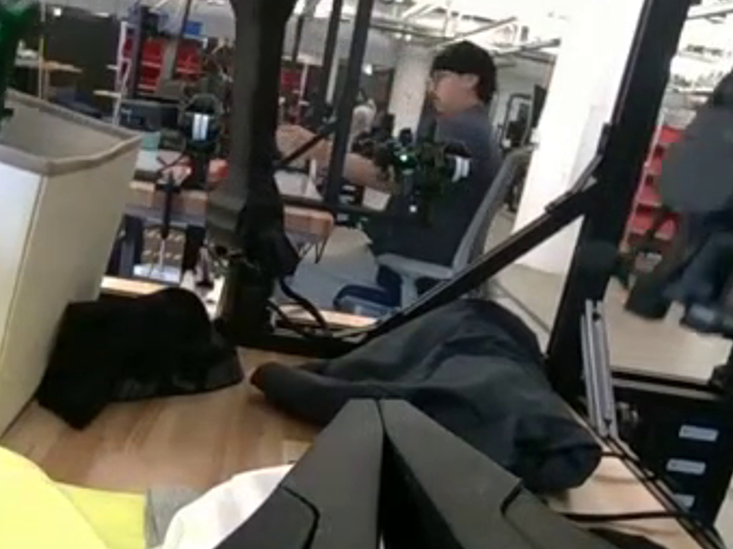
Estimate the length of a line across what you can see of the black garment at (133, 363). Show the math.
Actual span ≈ 9.5 cm
Edges: (115, 299), (143, 399)
Span in pixels = sqrt((143 - 115)^2 + (399 - 299)^2) = 104 px
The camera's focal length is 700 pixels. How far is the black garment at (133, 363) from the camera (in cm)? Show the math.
Depth = focal length * actual span / span in pixels = 700 * 9.5 / 104 = 63.9 cm
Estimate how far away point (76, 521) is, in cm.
33.8
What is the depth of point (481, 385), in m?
0.598
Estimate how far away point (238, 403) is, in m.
0.628
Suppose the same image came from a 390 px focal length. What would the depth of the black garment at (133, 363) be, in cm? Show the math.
Depth = focal length * actual span / span in pixels = 390 * 9.5 / 104 = 35.6 cm
